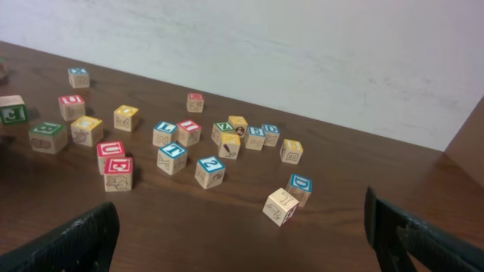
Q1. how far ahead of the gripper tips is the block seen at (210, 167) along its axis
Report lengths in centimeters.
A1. 21.2

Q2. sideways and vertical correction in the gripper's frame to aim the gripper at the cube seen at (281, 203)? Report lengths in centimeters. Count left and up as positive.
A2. -5.1, -13.5

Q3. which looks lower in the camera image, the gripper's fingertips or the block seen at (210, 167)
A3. the gripper's fingertips

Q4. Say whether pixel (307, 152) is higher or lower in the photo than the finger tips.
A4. higher

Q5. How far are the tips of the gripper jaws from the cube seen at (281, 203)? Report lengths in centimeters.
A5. 22.5

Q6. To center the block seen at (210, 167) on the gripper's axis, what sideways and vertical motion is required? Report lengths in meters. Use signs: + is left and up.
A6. +0.041, -0.107

